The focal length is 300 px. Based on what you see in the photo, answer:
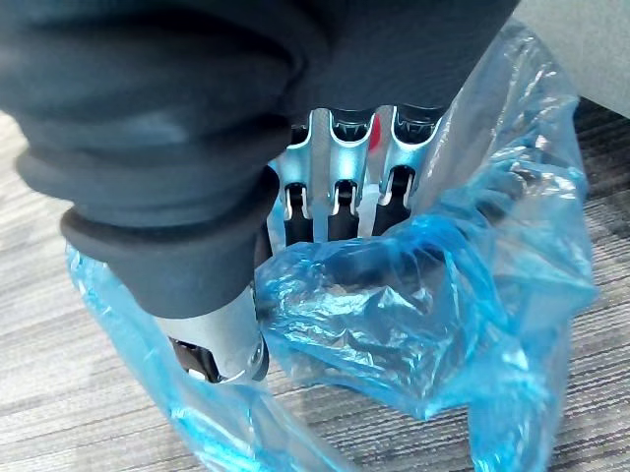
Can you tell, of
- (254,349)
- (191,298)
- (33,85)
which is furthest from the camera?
(254,349)

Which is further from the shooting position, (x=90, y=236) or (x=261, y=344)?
(x=261, y=344)

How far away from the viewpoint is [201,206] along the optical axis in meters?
0.057

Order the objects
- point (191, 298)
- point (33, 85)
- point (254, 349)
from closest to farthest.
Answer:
point (33, 85)
point (191, 298)
point (254, 349)

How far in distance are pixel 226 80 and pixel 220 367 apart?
0.277 ft

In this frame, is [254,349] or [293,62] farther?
[254,349]

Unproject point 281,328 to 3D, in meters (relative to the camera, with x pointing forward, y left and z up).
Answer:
(0.130, 0.011, -0.036)

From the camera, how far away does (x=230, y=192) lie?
5.9 cm

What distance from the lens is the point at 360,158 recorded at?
0.138 meters

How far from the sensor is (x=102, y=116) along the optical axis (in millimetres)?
45

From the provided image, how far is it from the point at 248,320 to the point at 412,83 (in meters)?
0.081

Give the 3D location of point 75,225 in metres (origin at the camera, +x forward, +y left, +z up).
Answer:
(0.056, 0.044, 0.004)

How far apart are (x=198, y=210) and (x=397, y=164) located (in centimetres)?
9.9

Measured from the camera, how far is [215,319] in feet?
0.264

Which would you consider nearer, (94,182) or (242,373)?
(94,182)

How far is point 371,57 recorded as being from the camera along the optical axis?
64 millimetres

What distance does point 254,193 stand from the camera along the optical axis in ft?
0.206

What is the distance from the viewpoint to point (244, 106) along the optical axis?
0.052m

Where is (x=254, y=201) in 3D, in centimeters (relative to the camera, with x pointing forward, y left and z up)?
(6.4, 1.1, 1.0)

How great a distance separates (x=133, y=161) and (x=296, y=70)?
3.6 cm

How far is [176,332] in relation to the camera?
80 mm

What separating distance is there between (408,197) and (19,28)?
5.32 inches
